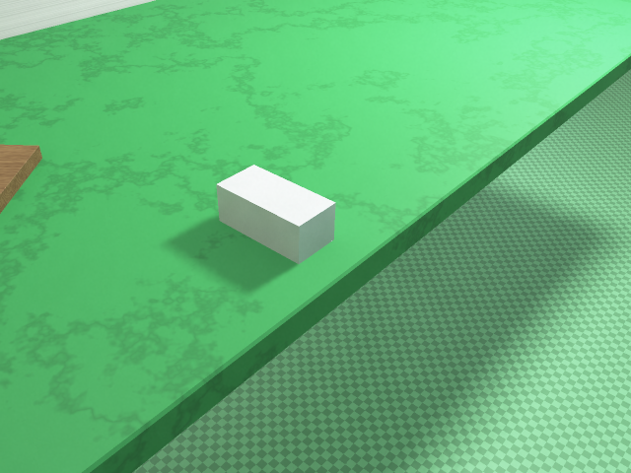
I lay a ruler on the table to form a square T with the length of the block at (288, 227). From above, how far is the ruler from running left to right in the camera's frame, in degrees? 51 degrees
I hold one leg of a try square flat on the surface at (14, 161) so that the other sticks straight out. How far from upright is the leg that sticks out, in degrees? 0 degrees
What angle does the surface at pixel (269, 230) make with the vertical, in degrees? 0 degrees
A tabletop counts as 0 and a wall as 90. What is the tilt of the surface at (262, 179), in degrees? 0 degrees
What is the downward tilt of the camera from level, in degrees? 36 degrees
